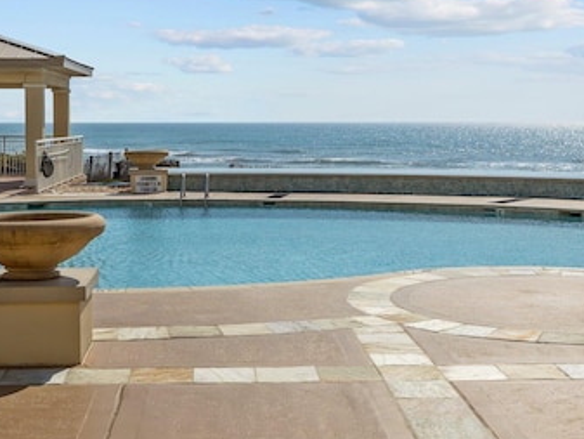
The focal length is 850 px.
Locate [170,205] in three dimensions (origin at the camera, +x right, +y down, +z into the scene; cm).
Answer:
(-268, -31, 1865)

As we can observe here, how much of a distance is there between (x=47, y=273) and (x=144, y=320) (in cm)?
150

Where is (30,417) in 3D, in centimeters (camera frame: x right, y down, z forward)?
(-150, 113, 487)

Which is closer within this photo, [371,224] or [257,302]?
[257,302]

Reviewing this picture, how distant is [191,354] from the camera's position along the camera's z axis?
20.5 feet

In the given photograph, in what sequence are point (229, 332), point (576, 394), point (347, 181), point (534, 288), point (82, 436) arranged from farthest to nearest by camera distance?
1. point (347, 181)
2. point (534, 288)
3. point (229, 332)
4. point (576, 394)
5. point (82, 436)

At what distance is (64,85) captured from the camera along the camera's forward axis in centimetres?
2380

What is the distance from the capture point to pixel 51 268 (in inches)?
236

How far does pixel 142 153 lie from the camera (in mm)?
20187

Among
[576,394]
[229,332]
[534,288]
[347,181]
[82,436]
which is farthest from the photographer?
[347,181]

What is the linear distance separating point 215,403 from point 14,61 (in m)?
17.0

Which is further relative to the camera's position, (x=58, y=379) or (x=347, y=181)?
(x=347, y=181)

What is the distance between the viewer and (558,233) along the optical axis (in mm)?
15686

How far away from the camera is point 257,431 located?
4.71 m

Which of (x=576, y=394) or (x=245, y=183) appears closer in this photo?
(x=576, y=394)

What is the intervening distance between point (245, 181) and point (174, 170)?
2.42 m

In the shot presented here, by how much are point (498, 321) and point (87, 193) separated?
14.2 m

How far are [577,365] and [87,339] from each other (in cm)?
353

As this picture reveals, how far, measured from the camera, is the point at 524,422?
4.94 meters

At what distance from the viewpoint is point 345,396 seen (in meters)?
5.35

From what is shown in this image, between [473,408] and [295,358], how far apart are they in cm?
148

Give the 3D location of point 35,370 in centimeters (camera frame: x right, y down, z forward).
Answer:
(-175, 103, 579)

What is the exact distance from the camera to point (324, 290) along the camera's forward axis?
346 inches
